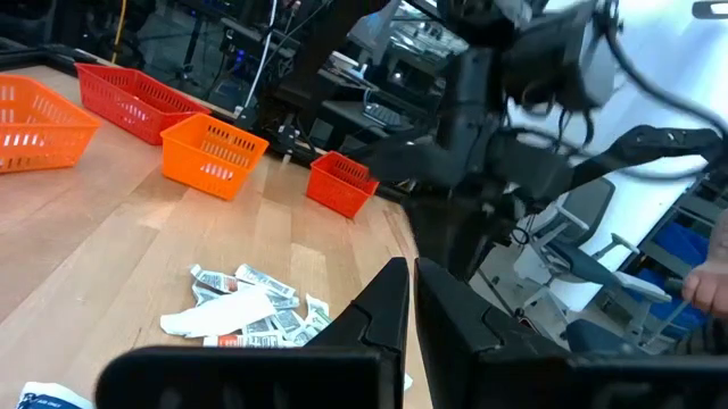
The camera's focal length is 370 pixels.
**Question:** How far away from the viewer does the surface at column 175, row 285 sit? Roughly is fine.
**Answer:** Approximately 32 cm.

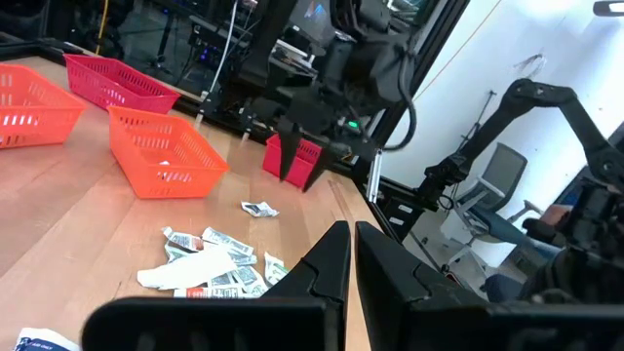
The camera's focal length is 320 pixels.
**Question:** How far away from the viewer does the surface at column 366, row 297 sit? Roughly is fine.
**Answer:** Approximately 9 cm.

